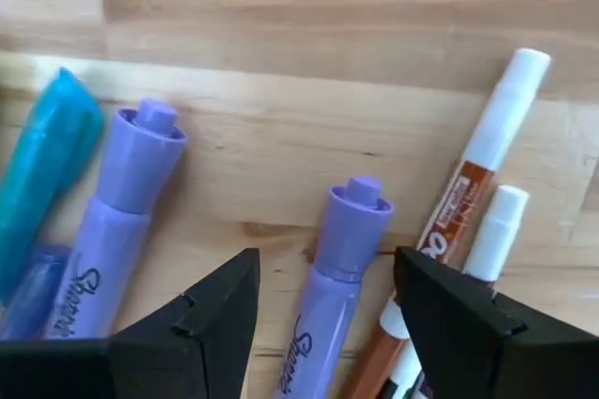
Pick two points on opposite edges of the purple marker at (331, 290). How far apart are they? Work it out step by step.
True size ≈ 1.7 cm
Endpoints: (306, 283), (360, 298)
Size in the image = √((360 − 306)² + (298 − 283)²) = 56 px
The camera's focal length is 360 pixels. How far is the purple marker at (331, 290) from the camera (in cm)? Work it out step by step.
Distance from the camera = focal length × true size ÷ size in the image = 360 × 1.7 ÷ 56 = 10.9 cm
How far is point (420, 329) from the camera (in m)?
0.088
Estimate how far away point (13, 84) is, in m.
0.098
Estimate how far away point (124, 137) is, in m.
0.090
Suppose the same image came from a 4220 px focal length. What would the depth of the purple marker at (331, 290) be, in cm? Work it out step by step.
Distance from the camera = focal length × true size ÷ size in the image = 4220 × 1.7 ÷ 56 = 128.1 cm
